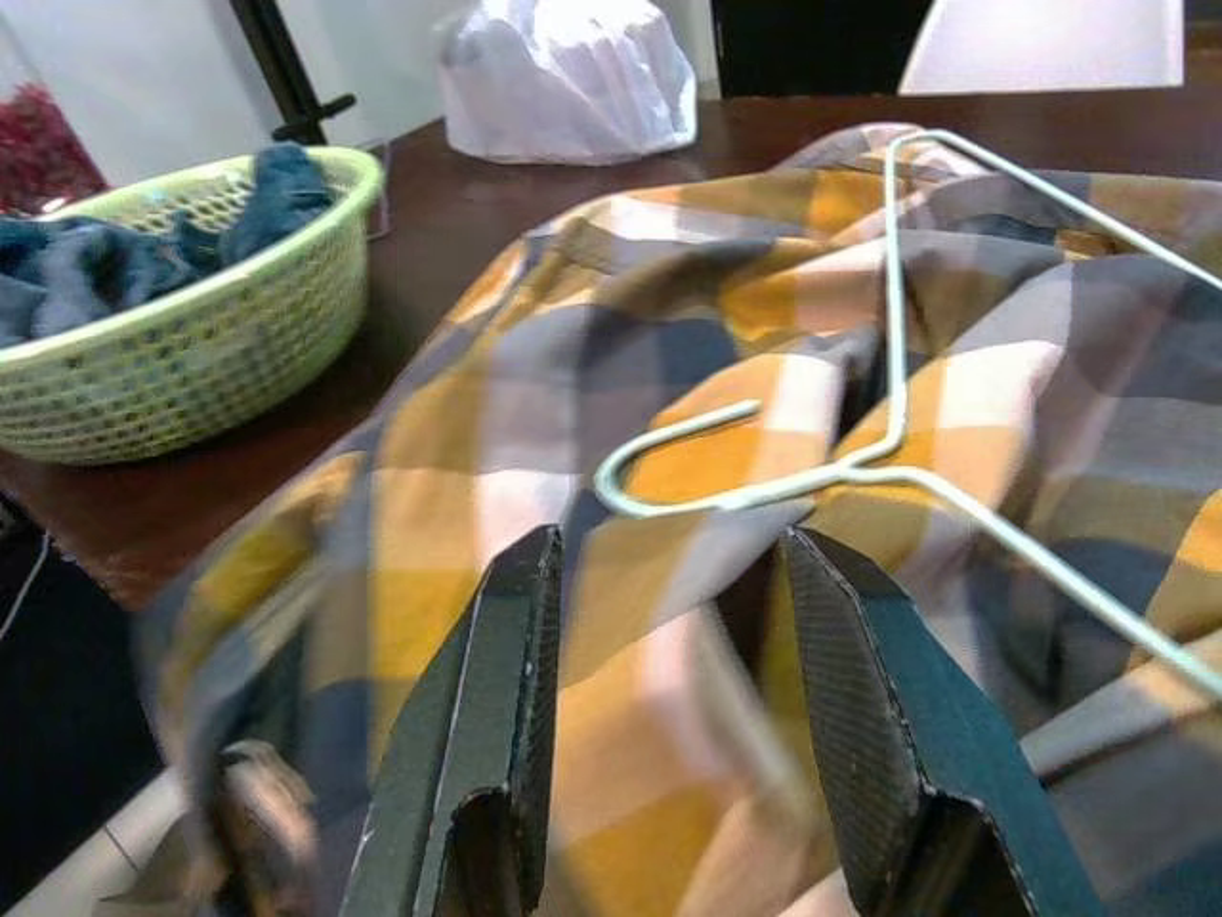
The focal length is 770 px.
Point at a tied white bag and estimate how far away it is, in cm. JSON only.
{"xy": [548, 81], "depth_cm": 60.1}
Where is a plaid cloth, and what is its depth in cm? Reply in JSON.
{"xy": [659, 304], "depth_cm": 25.7}
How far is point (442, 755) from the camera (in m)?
0.070
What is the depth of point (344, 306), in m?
0.394
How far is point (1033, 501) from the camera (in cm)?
18.4
